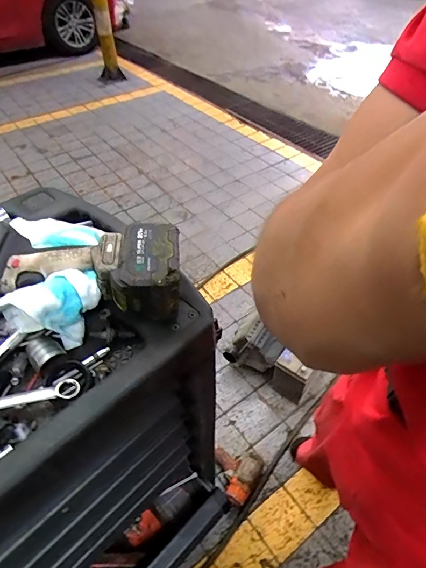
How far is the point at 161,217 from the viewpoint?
227.5 cm

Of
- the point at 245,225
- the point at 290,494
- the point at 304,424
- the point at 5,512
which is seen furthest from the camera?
the point at 245,225

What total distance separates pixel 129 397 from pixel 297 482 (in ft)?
3.507

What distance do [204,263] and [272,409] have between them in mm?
860

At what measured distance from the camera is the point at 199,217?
2.342 metres

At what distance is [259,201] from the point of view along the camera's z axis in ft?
8.005

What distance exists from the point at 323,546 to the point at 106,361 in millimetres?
1070

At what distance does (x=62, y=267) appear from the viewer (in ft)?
1.658

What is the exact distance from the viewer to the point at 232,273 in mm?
1971

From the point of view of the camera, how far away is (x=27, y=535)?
0.467m

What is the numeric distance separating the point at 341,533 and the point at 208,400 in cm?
90.0

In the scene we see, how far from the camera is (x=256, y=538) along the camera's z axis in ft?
3.863

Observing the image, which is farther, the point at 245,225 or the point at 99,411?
the point at 245,225

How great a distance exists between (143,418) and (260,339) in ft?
3.136

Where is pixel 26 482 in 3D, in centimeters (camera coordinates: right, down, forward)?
(-18.9, 20.1, 38.6)

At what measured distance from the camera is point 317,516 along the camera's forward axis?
3.980 feet

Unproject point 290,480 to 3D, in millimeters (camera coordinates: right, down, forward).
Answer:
(263, 665, 1295)

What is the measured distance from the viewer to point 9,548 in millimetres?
453

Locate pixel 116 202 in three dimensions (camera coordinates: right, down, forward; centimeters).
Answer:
(-62.2, -52.5, 246.2)

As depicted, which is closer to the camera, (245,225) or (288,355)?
(288,355)

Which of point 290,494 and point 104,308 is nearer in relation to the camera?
point 104,308

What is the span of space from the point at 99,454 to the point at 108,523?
0.238 metres

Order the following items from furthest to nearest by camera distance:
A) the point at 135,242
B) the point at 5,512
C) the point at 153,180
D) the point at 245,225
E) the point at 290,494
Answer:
the point at 153,180 > the point at 245,225 > the point at 290,494 > the point at 135,242 > the point at 5,512
